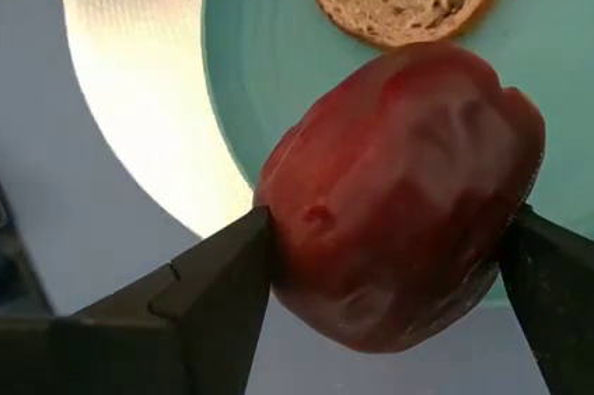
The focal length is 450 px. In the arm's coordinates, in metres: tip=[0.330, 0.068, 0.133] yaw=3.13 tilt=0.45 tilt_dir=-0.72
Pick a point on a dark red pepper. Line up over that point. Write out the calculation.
Dark red pepper: pixel (401, 193)
Spot straight below the gripper: (382, 220)
Offset right in the image ≈ 0.008 m
Offset up in the image ≈ 0.010 m
Image right, in the arm's axes = (cos(yaw), sin(yaw)) = (cos(3.13), sin(3.13)) = (-1.000, 0.012)
Image up, in the arm's axes = (-sin(yaw), cos(yaw)) = (-0.012, -1.000)
Move = offset right * image right + offset up * image up = 0.008 * (-1.000, 0.012) + 0.010 * (-0.012, -1.000) = (-0.008, -0.010) m
New position = tip + move = (0.330, 0.068) + (-0.008, -0.010) = (0.322, 0.058) m
Length of the move = sqrt((-0.008)^2 + (-0.010)^2) = 0.013 m
Lined up before the move (within 0.02 m)? 0.013 < 0.02, so yes
